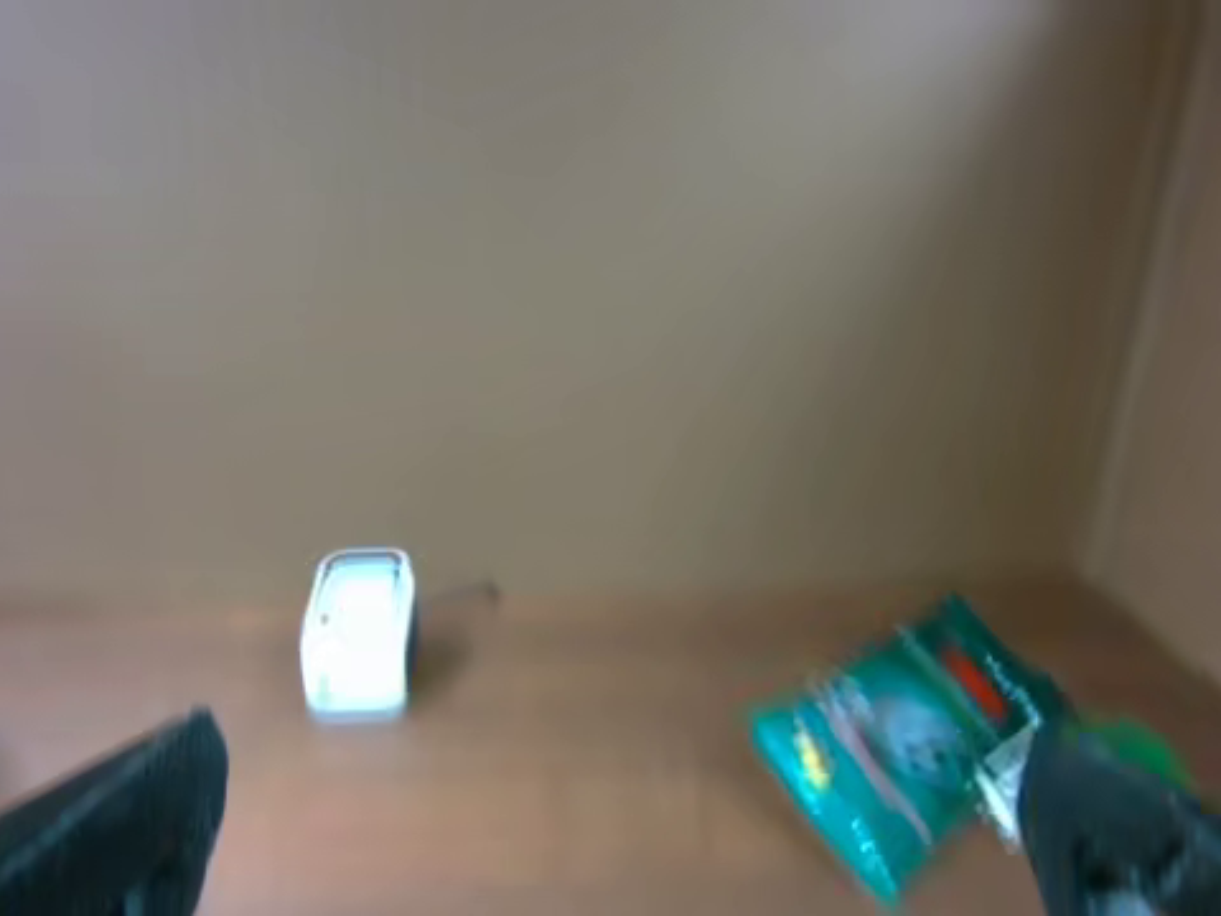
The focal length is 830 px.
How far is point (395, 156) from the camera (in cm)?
74.2
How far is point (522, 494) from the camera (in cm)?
87.4
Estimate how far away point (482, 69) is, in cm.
71.8
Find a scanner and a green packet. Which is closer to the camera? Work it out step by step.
Scanner: at (359, 632), depth: about 73.4 cm
Green packet: at (886, 746), depth: about 61.6 cm
Comparison: 61.6 < 73.4
Answer: green packet
